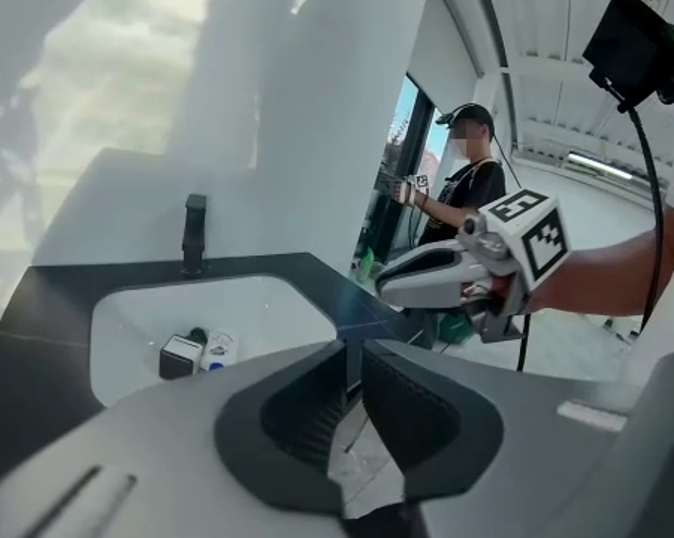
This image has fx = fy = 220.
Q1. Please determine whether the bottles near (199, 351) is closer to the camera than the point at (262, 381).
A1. no

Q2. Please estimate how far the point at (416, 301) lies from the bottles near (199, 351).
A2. 42.8 centimeters

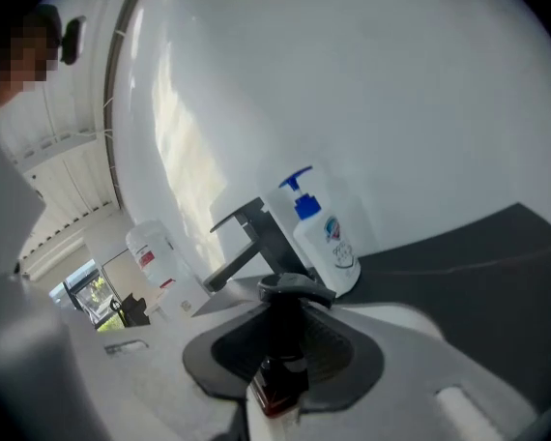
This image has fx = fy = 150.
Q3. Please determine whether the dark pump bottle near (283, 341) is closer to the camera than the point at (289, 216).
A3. yes

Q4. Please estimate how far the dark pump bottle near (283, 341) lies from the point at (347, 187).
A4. 21.3 centimeters

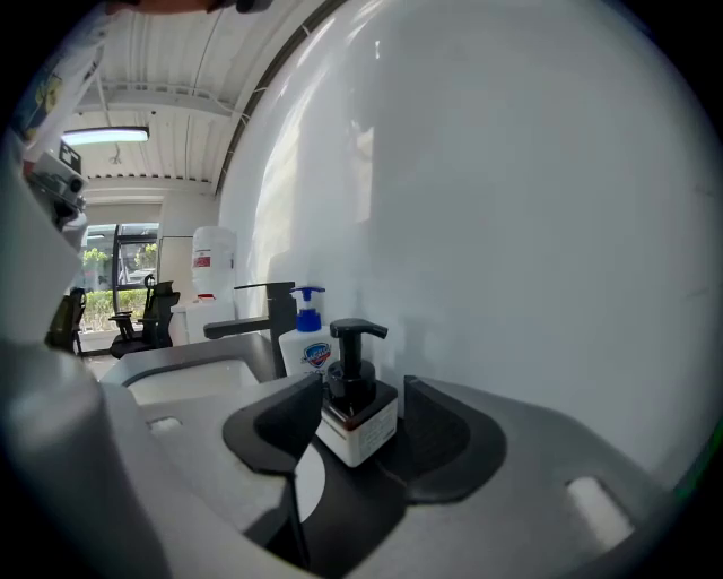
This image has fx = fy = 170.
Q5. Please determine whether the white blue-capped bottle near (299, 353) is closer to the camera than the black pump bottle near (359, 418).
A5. no

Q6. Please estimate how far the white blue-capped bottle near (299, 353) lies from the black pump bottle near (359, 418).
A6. 10.2 centimeters

